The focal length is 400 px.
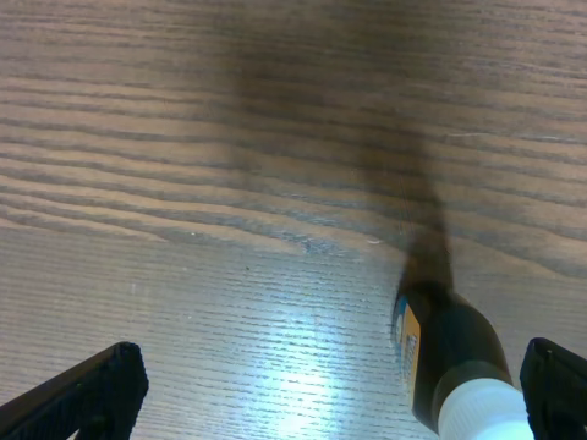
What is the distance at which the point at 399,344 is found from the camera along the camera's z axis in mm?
183

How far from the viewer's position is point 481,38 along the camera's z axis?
19.7 cm

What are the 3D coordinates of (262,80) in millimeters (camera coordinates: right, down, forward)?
(-16, -74, 211)

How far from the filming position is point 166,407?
22.8 cm

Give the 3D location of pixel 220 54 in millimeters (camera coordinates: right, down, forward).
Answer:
(-38, -87, 212)

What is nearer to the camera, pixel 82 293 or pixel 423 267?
pixel 423 267

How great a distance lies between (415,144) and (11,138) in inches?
8.60

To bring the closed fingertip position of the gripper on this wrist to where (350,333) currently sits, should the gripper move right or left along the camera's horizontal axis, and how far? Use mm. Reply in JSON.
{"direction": "right", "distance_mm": 25}

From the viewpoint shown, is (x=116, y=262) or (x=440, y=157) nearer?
(x=440, y=157)

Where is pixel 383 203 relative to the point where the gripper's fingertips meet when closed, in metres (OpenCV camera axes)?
(0.041, -0.043, 0.113)

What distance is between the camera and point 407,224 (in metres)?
0.208

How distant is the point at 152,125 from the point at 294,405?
0.563 ft

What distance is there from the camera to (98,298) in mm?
228

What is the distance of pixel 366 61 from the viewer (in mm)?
204

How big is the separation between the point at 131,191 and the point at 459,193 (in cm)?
17.6

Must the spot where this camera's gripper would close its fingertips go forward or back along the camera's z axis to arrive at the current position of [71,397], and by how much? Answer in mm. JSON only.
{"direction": "back", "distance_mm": 22}

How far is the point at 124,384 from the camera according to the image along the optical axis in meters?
0.090

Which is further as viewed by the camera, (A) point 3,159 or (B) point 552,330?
(A) point 3,159

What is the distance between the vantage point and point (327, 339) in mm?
216

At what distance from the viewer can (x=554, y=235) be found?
0.200m

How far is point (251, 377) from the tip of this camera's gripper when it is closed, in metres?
0.141

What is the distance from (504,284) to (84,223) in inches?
9.07

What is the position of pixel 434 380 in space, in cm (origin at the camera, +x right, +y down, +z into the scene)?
(4.7, 5.3, 12.8)

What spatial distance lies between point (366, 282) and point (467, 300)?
0.056 metres

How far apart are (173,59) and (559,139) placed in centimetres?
20.8
